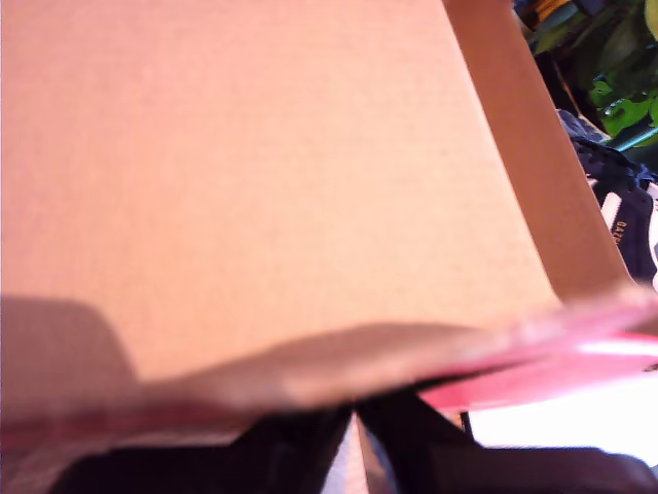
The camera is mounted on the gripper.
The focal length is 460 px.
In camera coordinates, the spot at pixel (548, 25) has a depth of 58.5 centimeters.
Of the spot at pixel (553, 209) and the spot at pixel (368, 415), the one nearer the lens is the spot at pixel (368, 415).
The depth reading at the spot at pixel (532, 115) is 32.9 centimeters.
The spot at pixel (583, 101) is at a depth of 69.0 centimeters.
